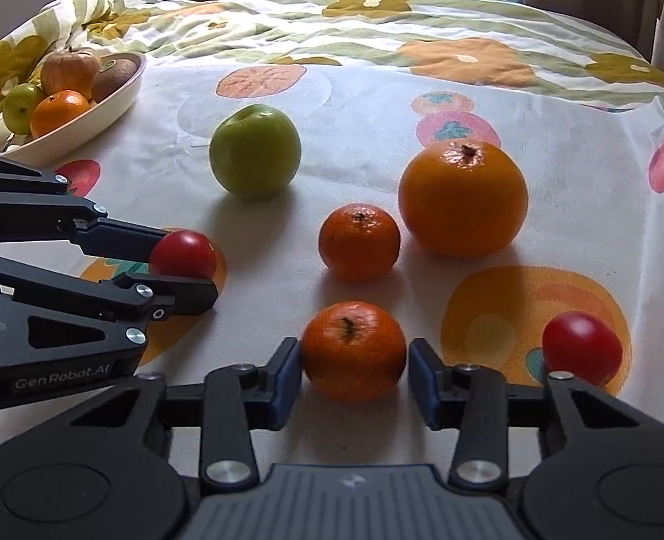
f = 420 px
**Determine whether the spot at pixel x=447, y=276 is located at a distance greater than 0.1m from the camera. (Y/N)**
Y.

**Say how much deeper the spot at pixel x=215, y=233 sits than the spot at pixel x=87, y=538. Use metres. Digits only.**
0.190

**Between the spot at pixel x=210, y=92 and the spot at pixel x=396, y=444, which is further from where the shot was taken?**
spot at pixel x=210, y=92

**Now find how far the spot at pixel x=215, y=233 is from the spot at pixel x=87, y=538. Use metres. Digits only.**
0.201

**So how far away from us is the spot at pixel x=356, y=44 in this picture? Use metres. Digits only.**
0.831

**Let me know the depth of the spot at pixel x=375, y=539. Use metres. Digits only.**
0.046

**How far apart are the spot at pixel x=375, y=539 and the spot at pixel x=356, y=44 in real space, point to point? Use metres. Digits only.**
0.944

